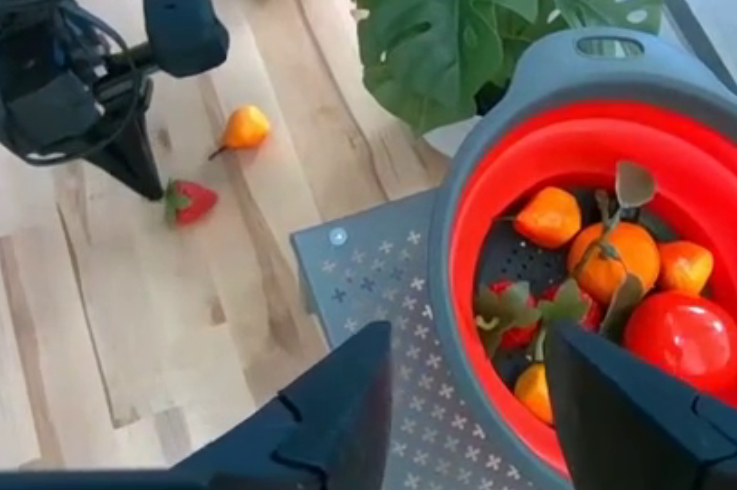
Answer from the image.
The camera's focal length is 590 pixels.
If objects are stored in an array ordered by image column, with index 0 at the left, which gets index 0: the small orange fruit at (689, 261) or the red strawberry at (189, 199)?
the red strawberry
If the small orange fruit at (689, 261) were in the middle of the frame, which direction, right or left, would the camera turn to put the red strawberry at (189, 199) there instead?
left
